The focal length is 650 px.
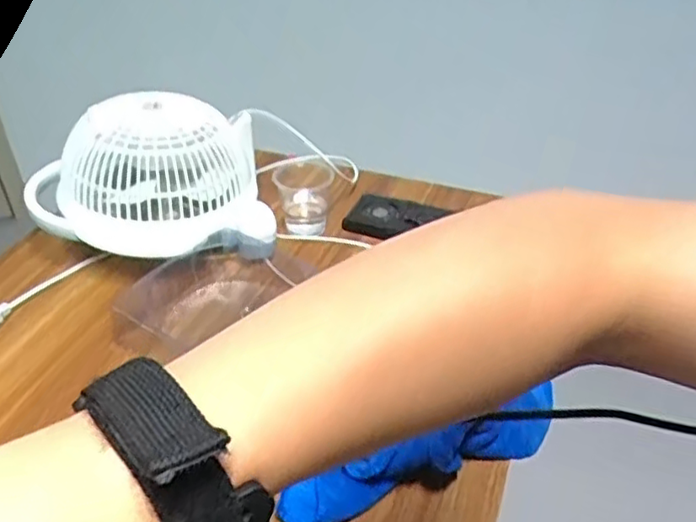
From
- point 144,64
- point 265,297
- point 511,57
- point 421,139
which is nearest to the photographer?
point 511,57

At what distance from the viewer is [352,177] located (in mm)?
941

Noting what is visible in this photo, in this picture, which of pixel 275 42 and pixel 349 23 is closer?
pixel 349 23

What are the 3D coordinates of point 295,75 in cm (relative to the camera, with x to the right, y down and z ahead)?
(-8.3, -29.2, 102.8)

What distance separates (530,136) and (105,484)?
0.60 m

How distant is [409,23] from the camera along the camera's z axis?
26.07 inches

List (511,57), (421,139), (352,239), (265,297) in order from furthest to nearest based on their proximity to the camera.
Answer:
(421,139), (352,239), (265,297), (511,57)

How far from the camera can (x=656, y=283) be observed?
24.3 centimetres

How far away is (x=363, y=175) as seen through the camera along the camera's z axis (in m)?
0.98

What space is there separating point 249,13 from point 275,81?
0.364 ft

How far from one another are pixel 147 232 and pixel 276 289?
0.503ft

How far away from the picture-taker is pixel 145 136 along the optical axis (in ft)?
2.35

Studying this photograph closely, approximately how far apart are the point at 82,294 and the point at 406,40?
0.45m

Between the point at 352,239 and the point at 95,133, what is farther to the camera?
the point at 352,239

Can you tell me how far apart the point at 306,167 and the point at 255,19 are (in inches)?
13.50

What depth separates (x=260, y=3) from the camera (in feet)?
3.22

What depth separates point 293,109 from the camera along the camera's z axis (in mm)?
1104

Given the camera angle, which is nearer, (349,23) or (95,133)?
(95,133)

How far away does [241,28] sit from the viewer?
1.05m

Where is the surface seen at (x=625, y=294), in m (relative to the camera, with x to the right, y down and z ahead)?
(0.102, 0.012, 0.241)

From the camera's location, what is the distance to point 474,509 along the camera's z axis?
1.643 feet

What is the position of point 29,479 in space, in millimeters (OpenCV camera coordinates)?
(-82, 56, 167)

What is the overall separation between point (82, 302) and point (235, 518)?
1.954ft
